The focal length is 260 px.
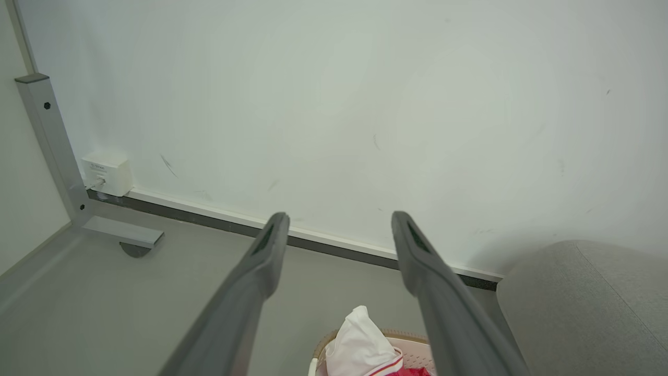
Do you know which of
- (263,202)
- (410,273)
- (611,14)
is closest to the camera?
(410,273)

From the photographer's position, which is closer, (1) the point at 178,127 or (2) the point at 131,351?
(2) the point at 131,351

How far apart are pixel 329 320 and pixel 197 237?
421 mm

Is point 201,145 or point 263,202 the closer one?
point 201,145

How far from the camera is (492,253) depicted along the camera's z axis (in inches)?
28.89

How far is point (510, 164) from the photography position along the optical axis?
1.894 feet

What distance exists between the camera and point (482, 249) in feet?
2.387

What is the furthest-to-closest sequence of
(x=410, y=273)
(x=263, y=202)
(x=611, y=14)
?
1. (x=263, y=202)
2. (x=611, y=14)
3. (x=410, y=273)

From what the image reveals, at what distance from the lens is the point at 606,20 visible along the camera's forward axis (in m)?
0.412

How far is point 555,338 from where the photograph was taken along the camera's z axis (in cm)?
46.8

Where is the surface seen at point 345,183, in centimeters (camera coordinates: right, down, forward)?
(2.7, -3.8, 63.6)

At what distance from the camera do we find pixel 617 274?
444mm

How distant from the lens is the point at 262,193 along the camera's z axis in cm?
67.0

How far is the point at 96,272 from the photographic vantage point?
0.554 metres

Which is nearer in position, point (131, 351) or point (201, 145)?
point (131, 351)

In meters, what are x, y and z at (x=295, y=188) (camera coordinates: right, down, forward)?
(-0.101, -0.024, 0.656)

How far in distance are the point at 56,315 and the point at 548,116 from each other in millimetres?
1070

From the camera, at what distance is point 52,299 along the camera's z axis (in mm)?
486

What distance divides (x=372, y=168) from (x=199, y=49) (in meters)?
0.435

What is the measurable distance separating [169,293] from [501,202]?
0.821m

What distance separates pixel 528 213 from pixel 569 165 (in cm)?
14.7

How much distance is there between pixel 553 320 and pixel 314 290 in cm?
51.6

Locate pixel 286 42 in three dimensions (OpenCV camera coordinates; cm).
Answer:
(-9.1, -29.3, 47.4)
